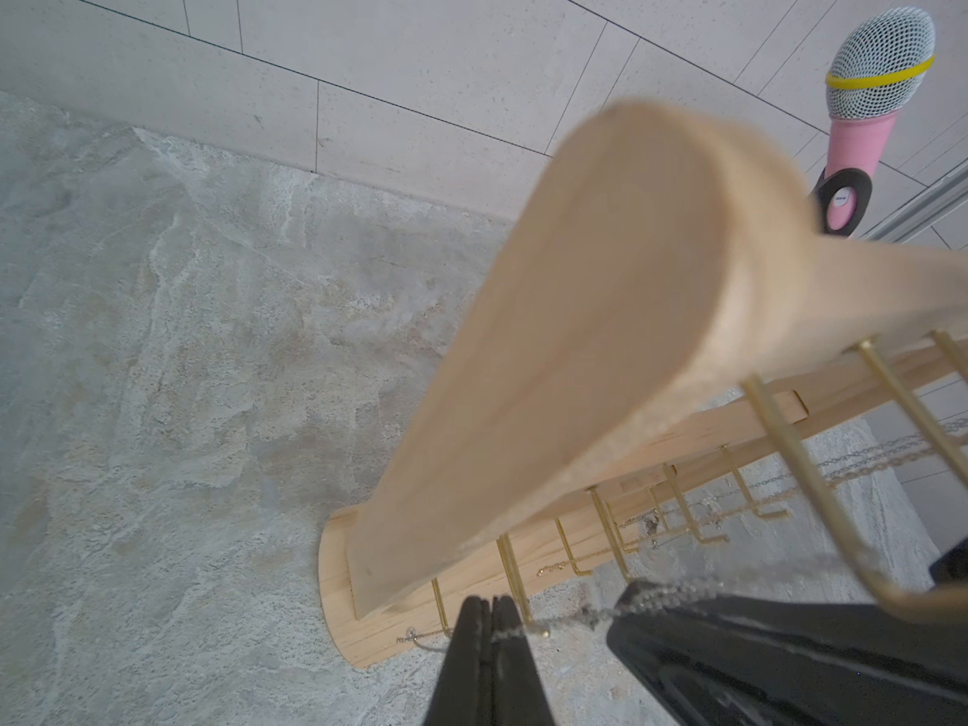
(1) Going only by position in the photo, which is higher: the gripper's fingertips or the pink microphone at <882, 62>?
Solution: the pink microphone at <882, 62>
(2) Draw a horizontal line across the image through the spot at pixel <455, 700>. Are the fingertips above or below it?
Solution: above
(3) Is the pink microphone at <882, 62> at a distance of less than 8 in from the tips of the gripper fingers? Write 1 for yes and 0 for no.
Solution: 0
